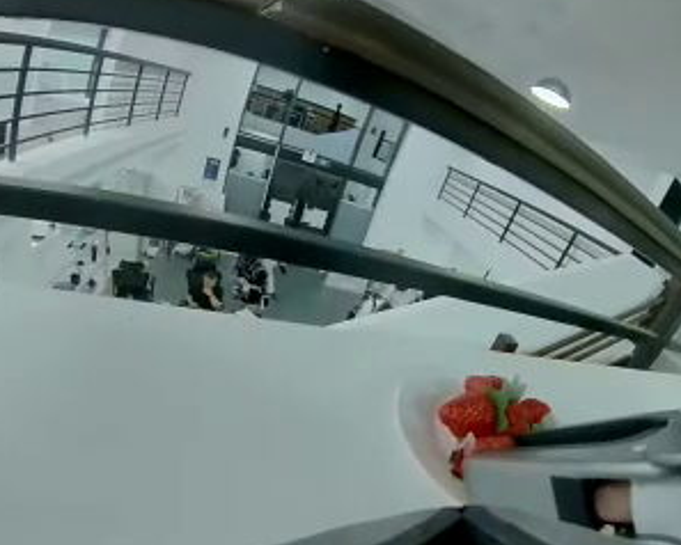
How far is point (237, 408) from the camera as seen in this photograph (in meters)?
0.192

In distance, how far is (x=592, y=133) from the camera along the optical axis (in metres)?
4.411

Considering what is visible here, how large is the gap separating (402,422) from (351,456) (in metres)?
0.037

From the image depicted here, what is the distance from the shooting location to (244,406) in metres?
0.195

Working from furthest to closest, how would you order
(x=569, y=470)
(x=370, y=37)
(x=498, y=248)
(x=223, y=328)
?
(x=498, y=248) > (x=370, y=37) > (x=223, y=328) > (x=569, y=470)

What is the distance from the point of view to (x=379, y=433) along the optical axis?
0.195 metres

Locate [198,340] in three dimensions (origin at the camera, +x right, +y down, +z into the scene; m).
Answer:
(-0.096, 0.042, 0.238)

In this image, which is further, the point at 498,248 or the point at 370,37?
the point at 498,248

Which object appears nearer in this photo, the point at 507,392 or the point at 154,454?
the point at 154,454

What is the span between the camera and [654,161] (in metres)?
3.446

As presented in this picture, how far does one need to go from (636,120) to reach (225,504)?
18.294ft

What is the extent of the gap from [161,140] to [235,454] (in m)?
7.155

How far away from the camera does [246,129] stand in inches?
274.81

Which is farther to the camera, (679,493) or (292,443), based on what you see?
(292,443)

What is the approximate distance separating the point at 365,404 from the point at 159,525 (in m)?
0.135

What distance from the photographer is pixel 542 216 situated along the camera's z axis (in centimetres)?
504.9

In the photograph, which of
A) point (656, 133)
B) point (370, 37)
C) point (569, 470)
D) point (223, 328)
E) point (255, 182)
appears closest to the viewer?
point (569, 470)

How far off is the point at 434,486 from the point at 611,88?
18.327ft

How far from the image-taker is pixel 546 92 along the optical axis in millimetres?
3703

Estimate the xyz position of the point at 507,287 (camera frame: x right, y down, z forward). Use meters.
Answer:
(0.255, 0.017, 0.496)

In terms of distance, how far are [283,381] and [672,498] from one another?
8.37 inches

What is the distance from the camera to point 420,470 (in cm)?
16.9

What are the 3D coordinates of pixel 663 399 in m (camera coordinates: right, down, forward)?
(0.499, 0.187, 0.361)
